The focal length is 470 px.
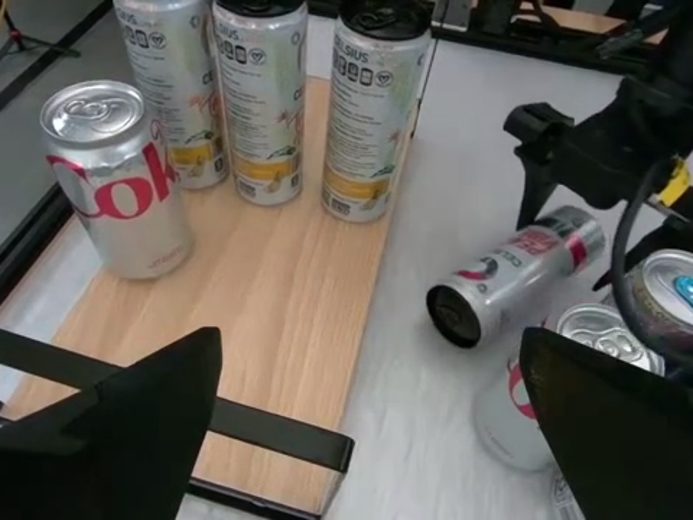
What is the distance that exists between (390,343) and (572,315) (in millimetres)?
144

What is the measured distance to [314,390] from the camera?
11.21 inches

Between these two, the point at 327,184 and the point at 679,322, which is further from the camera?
the point at 327,184

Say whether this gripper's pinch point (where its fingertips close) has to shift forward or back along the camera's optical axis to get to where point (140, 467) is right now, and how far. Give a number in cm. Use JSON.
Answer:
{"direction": "back", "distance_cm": 4.1}

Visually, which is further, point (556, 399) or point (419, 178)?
point (419, 178)

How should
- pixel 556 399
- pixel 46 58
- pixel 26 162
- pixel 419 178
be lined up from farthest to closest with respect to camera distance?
pixel 46 58 > pixel 26 162 > pixel 419 178 > pixel 556 399

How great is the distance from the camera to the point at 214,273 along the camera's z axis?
13.10 inches

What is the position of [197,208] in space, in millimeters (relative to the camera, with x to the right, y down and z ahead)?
(-120, -41, 370)

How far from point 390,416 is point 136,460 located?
0.281 metres

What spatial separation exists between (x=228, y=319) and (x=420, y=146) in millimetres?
308

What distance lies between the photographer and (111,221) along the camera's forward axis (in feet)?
0.891

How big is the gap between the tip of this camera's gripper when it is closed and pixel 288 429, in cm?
4.7

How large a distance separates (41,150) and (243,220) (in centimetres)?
165.7

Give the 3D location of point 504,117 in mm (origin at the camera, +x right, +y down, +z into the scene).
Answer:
(187, -169, 566)

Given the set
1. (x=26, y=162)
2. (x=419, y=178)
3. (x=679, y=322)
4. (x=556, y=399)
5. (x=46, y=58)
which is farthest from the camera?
(x=46, y=58)

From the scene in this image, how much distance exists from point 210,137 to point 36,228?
0.571 feet

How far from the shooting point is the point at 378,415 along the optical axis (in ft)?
1.082

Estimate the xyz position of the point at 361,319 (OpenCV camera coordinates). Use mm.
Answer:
(10, 41, 320)

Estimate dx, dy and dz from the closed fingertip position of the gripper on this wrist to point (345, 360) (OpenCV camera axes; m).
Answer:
(-0.006, 0.044, 0.190)

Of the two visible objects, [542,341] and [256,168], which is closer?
[542,341]

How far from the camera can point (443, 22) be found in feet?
2.169

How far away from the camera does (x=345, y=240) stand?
14.34 inches

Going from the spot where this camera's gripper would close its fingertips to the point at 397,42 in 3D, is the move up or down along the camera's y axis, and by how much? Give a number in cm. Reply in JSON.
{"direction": "up", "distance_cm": 14.0}

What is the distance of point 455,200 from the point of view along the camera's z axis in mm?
471

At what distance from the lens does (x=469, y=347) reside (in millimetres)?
357

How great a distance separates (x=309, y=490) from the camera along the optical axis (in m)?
0.248

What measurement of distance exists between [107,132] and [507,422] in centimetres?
28.7
